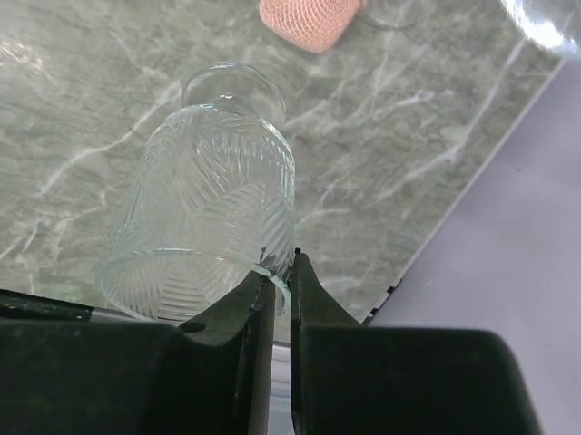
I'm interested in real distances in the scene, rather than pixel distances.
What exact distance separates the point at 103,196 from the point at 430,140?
224 millimetres

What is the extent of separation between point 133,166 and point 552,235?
0.29m

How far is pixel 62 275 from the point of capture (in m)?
0.24

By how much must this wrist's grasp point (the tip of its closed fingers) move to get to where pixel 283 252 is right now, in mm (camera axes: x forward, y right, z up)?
(-20, 0, 5)

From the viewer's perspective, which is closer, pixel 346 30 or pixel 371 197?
pixel 346 30

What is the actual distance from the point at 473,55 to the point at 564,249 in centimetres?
14.5

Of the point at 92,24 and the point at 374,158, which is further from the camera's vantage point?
the point at 374,158

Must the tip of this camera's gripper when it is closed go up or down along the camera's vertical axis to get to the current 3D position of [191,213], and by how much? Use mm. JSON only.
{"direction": "up", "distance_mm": 19}

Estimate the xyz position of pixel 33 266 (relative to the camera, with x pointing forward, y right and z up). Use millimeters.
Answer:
(233, -174, -34)

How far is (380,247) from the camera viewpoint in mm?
297

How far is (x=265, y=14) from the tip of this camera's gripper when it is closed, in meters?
0.11

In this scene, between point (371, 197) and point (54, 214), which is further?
point (371, 197)

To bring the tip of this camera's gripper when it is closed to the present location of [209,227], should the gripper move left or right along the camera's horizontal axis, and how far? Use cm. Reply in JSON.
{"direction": "left", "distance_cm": 2.4}

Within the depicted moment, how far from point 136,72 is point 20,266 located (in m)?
0.15

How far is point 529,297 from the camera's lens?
0.824ft

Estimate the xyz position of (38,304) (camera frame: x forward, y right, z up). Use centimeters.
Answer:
(24.7, -18.1, -6.3)

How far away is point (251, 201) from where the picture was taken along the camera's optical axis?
129 mm

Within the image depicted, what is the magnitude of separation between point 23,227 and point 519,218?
0.35 meters

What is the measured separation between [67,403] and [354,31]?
22.2 centimetres

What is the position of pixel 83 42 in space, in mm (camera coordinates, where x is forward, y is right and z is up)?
(178, -108, 88)

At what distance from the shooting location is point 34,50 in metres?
0.17

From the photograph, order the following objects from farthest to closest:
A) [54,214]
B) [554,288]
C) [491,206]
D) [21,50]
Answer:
[491,206], [554,288], [54,214], [21,50]

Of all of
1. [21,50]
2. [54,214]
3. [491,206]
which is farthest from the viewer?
[491,206]

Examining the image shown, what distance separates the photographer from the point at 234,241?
0.12 meters

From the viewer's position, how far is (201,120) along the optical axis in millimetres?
146

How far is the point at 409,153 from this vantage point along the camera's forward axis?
25.7 centimetres

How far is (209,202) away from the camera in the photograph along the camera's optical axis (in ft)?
0.40
